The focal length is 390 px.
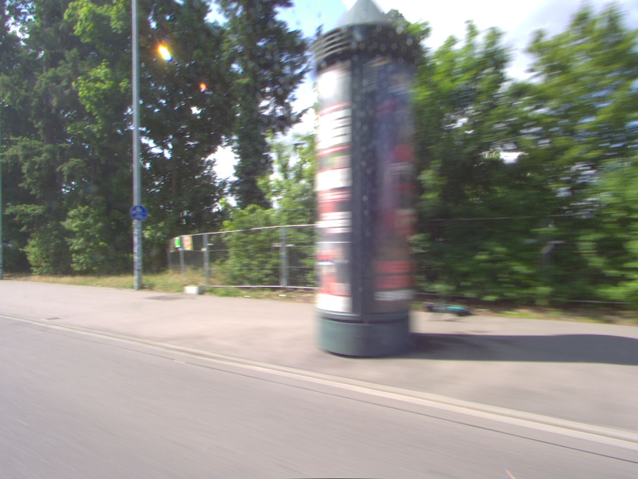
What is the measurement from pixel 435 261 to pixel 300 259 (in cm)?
425

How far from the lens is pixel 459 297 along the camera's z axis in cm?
926

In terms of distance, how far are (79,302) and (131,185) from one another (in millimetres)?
10019

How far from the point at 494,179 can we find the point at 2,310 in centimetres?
1287

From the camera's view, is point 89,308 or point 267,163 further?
point 267,163

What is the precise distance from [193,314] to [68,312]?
11.0ft

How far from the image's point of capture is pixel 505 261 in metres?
8.93

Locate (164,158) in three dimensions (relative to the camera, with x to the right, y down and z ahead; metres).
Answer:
(-8.00, -4.05, 20.71)

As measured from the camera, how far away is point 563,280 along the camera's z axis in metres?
8.48

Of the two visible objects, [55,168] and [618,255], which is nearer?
[618,255]

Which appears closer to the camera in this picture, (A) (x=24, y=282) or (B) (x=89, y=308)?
(B) (x=89, y=308)

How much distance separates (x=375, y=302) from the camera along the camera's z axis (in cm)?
532

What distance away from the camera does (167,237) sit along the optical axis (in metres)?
19.9

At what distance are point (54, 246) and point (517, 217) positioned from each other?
23365 millimetres

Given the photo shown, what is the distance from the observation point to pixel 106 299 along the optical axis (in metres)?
12.6

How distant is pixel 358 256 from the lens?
5341 mm

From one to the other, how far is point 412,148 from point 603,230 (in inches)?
207

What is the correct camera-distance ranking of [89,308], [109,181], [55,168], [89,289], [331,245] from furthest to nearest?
[55,168] > [109,181] > [89,289] > [89,308] > [331,245]

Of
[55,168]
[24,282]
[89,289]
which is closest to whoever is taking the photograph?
[89,289]

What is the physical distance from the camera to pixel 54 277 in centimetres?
2067

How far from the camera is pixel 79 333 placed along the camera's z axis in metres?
7.63

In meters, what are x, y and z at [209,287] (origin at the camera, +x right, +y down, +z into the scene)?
(-3.74, 1.58, 13.49)

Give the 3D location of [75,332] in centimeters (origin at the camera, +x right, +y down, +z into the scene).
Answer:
(-467, 172, 767)
